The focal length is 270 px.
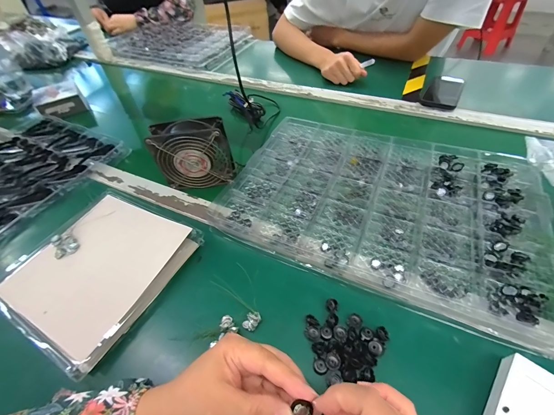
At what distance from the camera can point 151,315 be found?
348mm

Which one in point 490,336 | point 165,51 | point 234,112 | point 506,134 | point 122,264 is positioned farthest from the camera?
point 165,51

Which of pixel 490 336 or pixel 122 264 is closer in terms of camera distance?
pixel 490 336

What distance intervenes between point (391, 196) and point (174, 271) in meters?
0.345

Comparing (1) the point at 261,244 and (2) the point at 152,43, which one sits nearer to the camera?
(1) the point at 261,244

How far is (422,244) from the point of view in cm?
36.1

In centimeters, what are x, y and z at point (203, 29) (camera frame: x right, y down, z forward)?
(-28.5, -68.7, 103.8)

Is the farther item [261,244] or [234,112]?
[234,112]

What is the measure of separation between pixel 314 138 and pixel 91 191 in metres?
0.429

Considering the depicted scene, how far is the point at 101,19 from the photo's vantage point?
129.5cm

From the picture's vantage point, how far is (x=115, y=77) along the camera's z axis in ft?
3.413

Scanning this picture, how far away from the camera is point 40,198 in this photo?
1.612ft

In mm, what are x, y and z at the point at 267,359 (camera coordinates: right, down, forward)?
(-7, 117, 206)

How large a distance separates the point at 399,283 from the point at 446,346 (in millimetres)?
78

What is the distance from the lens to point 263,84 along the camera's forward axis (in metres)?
0.777

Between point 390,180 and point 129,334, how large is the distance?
0.451 metres

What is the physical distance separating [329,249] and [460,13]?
673 millimetres

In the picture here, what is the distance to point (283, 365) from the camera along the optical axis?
20.1 cm

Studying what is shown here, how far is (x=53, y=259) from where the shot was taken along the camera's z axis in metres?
0.381

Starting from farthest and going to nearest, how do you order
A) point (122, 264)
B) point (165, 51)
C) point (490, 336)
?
1. point (165, 51)
2. point (122, 264)
3. point (490, 336)

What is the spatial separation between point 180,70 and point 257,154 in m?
0.622

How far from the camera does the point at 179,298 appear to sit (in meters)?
0.355

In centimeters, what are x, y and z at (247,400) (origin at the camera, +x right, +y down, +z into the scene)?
(-2.1, 13.8, 19.3)
